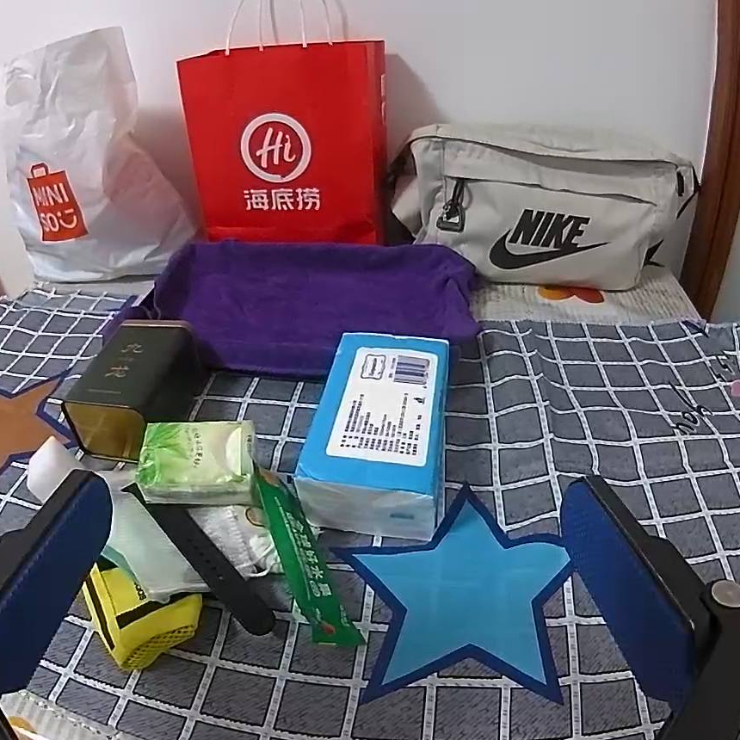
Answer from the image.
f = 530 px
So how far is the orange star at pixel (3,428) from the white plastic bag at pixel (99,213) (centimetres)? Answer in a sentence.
The straight-line distance between the orange star at pixel (3,428) and the white plastic bag at pixel (99,213) is 27.9 centimeters.
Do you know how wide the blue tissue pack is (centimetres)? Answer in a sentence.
A gripper closing on the blue tissue pack needs an opening of about 9.1 centimeters.
